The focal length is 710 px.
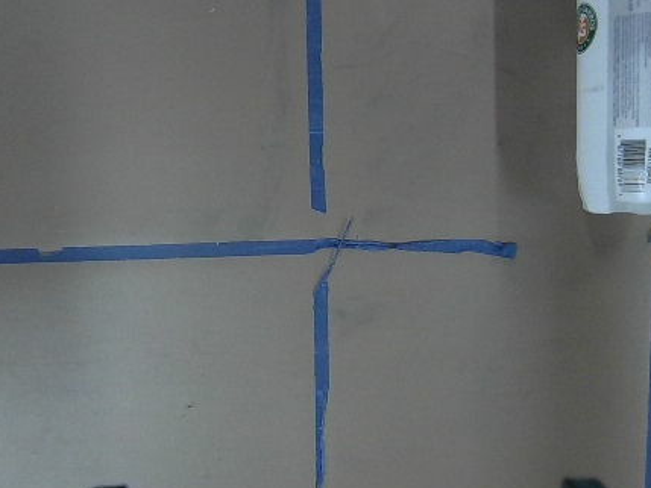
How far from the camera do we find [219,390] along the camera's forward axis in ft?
1.591

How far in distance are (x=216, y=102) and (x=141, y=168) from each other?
6.7cm

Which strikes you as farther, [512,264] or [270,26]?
[512,264]

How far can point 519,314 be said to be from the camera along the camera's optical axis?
19.61 inches

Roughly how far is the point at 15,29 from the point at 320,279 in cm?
25.9

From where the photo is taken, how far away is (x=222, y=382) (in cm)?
48.4

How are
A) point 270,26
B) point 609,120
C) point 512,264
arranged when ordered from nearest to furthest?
point 609,120
point 270,26
point 512,264

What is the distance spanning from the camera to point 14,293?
46.5cm

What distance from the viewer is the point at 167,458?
1.596 feet

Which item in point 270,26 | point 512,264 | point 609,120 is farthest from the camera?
point 512,264

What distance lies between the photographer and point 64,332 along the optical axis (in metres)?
0.471

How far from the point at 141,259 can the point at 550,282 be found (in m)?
0.281

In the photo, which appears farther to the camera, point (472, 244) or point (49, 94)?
point (472, 244)

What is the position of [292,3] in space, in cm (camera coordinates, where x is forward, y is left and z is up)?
(46.2, 2.2, 15.8)

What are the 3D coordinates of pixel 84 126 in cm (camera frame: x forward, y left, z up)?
(45.8, 15.9, 7.8)

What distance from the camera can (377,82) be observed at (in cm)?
47.3

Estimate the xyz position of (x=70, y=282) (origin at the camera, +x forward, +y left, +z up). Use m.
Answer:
(0.468, 0.172, -0.026)

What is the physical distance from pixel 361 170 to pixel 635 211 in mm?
170

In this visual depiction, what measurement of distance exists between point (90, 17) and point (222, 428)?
290 millimetres

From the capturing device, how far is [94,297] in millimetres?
470

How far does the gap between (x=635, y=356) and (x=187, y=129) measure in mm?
350

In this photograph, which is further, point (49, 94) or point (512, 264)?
point (512, 264)

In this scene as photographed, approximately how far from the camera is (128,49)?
1.494ft
